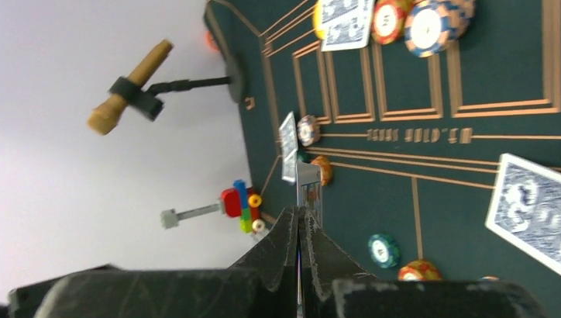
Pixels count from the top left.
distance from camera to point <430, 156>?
approximately 30.0 centimetres
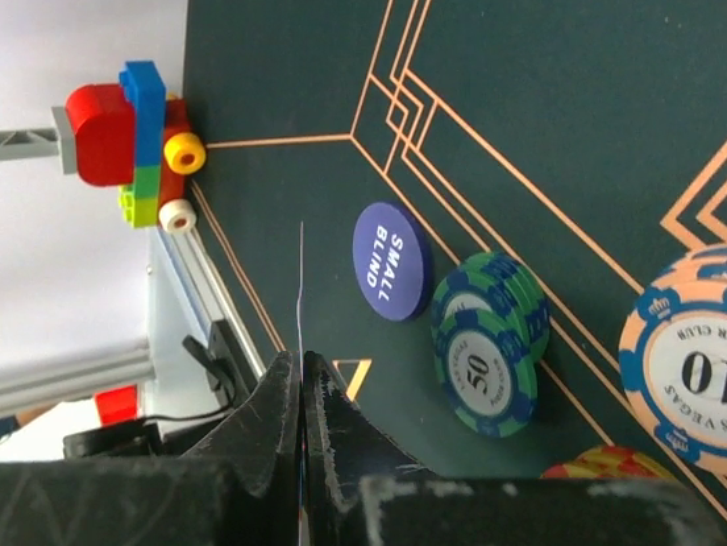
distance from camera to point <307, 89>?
approximately 26.6 centimetres
